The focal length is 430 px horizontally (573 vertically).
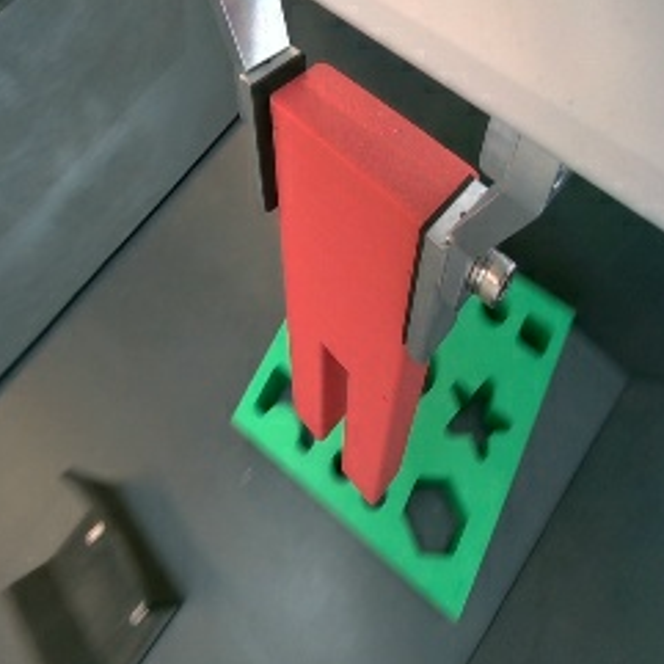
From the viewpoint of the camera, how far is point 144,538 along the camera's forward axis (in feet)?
1.357

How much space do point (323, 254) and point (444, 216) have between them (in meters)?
0.050

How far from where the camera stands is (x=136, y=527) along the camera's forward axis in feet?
1.355

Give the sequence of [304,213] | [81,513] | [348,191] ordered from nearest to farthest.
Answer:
[348,191] < [304,213] < [81,513]

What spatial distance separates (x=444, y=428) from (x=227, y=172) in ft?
1.155

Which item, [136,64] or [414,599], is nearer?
[414,599]

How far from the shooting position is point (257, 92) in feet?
0.434

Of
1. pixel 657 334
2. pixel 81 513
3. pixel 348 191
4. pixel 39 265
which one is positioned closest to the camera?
pixel 348 191

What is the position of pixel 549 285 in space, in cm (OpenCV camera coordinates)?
(22.3, -3.6, 44.1)

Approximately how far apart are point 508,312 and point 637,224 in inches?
4.45

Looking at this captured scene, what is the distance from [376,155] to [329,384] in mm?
102

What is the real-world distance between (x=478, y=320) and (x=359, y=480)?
228 millimetres

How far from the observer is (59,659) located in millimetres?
370

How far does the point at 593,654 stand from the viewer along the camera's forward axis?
1.016 feet

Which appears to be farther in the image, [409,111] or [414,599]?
[409,111]

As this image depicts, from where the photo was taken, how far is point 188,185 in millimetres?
536

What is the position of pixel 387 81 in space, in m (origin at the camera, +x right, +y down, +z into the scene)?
(0.061, -0.207, 0.474)

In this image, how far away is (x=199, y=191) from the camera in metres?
0.531

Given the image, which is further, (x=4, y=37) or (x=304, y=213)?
(x=4, y=37)

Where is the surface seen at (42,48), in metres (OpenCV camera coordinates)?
(-0.312, -0.230, 0.459)

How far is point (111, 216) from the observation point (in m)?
0.504

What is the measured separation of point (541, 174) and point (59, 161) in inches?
21.11

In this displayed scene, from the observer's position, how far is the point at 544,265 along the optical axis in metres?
0.436
